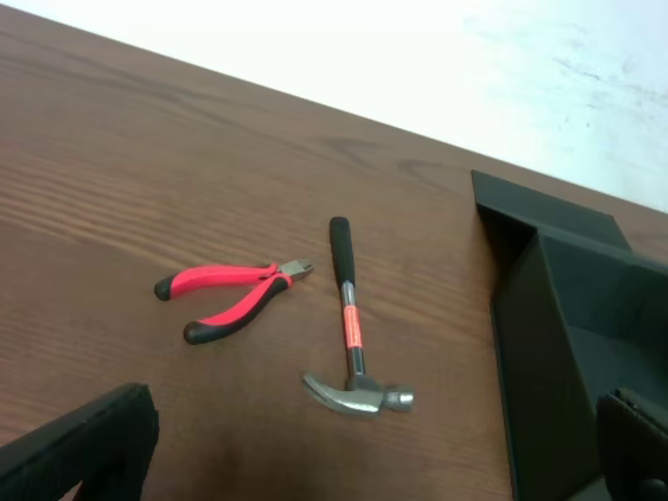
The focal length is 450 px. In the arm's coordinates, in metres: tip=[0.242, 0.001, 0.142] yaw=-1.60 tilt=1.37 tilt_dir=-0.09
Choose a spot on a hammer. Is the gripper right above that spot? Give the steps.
Hammer: pixel (366, 397)
Where the gripper would land: below the image
Error right in the image: about 0.038 m
Error up in the image: about 0.102 m
Image right, in the arm's axes = (cos(yaw), sin(yaw)) = (cos(-1.60), sin(-1.60)) = (-0.029, -1.000)
Image up, in the arm's axes = (-sin(yaw), cos(yaw)) = (1.000, -0.029)
Move = error right * image right + error up * image up = 0.038 * (-0.029, -1.000) + 0.102 * (1.000, -0.029) = (0.101, -0.041) m
Goal = tip + move = (0.242, 0.001) + (0.101, -0.041) = (0.343, -0.040) m
Length of the move = sqrt(0.101^2 + (-0.041)^2) = 0.109 m
Lined up (within 0.02 m)? 0.109 >= 0.02, so no
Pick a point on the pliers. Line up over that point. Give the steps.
Pliers: pixel (209, 329)
Where the gripper would land: below the image
Error right in the image: about -0.061 m
Error up in the image: about 0.129 m
Image right, in the arm's axes = (cos(yaw), sin(yaw)) = (cos(-1.60), sin(-1.60)) = (-0.029, -1.000)
Image up, in the arm's axes = (-sin(yaw), cos(yaw)) = (1.000, -0.029)
Move = error right * image right + error up * image up = -0.061 * (-0.029, -1.000) + 0.129 * (1.000, -0.029) = (0.131, 0.057) m
Goal = tip + move = (0.242, 0.001) + (0.131, 0.057) = (0.373, 0.058) m
Length of the move = sqrt(0.131^2 + 0.057^2) = 0.143 m
Lined up to begin with (within 0.02 m)? 0.143 >= 0.02, so no
